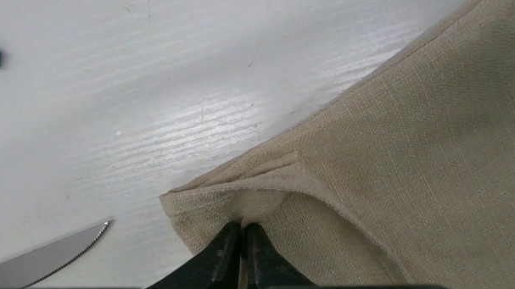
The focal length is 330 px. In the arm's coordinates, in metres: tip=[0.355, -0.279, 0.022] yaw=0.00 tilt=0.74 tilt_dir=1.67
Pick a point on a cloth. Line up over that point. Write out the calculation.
Cloth: pixel (396, 186)
Going straight down, the gripper lands at: (245, 226)
Offset right in the image ≈ 0.067 m
Offset up in the image ≈ 0.019 m
Image right, in the arm's axes = (cos(yaw), sin(yaw)) = (cos(0.00), sin(0.00)) = (1.000, 0.000)
Image up, in the arm's axes = (-sin(yaw), cos(yaw)) = (0.000, 1.000)
Move = offset right × image right + offset up × image up = 0.067 × (1.000, 0.000) + 0.019 × (0.000, 1.000) = (0.067, 0.019) m
Target = tip + move = (0.355, -0.279) + (0.067, 0.019) = (0.422, -0.260) m
Length of the move = √(0.067² + 0.019²) = 0.070 m
Lined up before the move (within 0.02 m)? 0.070 ≥ 0.02, so no
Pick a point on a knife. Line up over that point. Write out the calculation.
Knife: pixel (29, 269)
Going straight down, the gripper lands at: (245, 226)
Offset right in the image ≈ -0.116 m
Offset up in the image ≈ -0.026 m
Image right, in the arm's axes = (cos(yaw), sin(yaw)) = (cos(0.00), sin(0.00)) = (1.000, 0.000)
Image up, in the arm's axes = (-sin(yaw), cos(yaw)) = (0.000, 1.000)
Move = offset right × image right + offset up × image up = -0.116 × (1.000, 0.000) + (-0.026) × (0.000, 1.000) = (-0.116, -0.026) m
Target = tip + move = (0.355, -0.279) + (-0.116, -0.026) = (0.239, -0.305) m
Length of the move = √((-0.116)² + (-0.026)²) = 0.119 m
Lined up before the move (within 0.02 m)? 0.119 ≥ 0.02, so no
